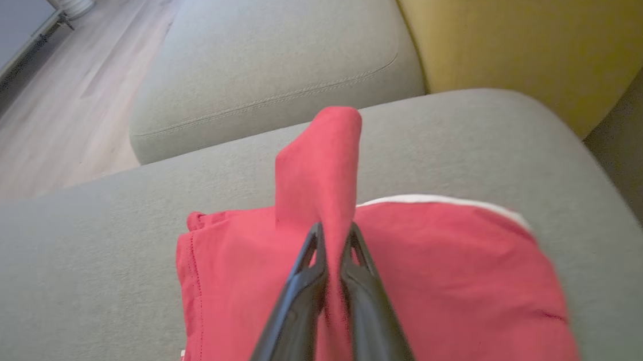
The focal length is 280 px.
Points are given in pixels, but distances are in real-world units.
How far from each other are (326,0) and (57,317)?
0.623 m

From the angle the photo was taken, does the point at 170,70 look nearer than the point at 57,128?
Yes

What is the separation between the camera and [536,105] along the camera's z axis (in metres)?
0.309

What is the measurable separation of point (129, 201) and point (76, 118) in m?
1.492

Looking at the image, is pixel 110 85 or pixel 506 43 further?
pixel 110 85

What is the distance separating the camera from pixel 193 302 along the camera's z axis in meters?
0.202

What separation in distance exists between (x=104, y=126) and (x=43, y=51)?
5.888ft

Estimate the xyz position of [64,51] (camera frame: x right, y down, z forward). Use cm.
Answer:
(-187.9, -94.3, 212.6)

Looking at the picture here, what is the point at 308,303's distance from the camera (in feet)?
0.230

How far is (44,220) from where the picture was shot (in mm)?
384

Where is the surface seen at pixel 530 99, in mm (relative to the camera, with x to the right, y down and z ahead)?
(240, -93, 321)

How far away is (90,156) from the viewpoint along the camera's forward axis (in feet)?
3.893

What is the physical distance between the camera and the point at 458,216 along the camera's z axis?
0.623 ft

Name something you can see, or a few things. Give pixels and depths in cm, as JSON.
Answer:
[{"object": "garment", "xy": [451, 289], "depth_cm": 16.6}]

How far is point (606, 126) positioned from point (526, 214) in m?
0.409

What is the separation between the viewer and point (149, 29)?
6.025 ft

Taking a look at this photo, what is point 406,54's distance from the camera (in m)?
0.461

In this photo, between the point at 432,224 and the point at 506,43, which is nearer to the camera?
the point at 432,224
